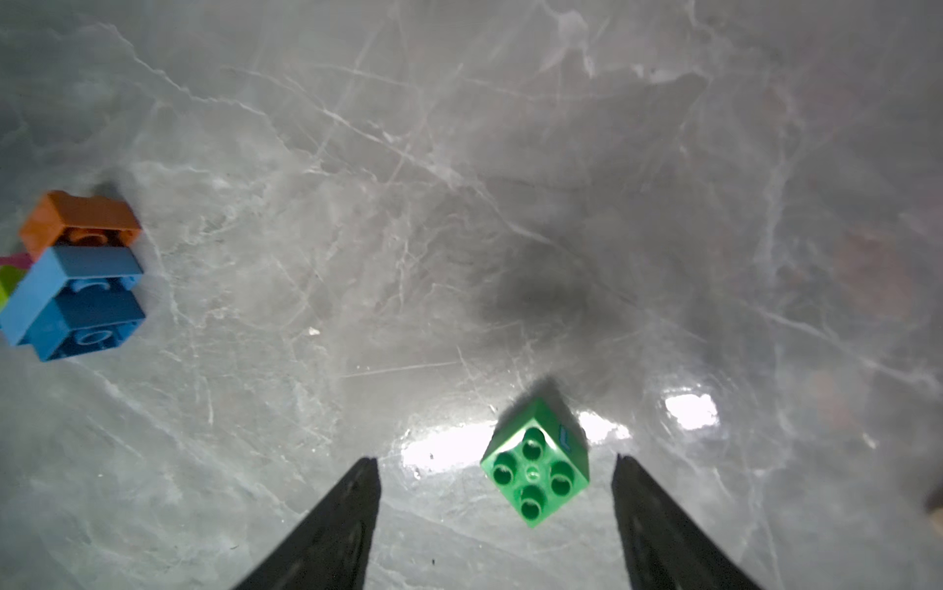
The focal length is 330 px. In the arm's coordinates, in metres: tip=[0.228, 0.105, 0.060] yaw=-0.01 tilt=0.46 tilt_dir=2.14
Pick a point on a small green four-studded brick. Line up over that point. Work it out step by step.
Small green four-studded brick: at (535, 461)
Spot straight below the gripper: (521, 398)
Gap right in the image ≈ 0.009 m
Gap up in the image ≈ -0.014 m
Image right, in the arm's axes = (cos(yaw), sin(yaw)) = (cos(-0.01), sin(-0.01)) = (1.000, -0.010)
Image up, in the arm's axes = (-sin(yaw), cos(yaw)) = (0.010, 1.000)
Move = gap right × image right + gap up × image up = 0.009 × (1.000, -0.010) + (-0.014) × (0.010, 1.000) = (0.009, -0.014) m
Goal = tip + move = (0.228, 0.105) + (0.009, -0.014) = (0.237, 0.091) m
Distance to move = √(0.009² + (-0.014)²) = 0.017 m
Already lined up (within 0.02 m)? 0.017 < 0.02, so yes
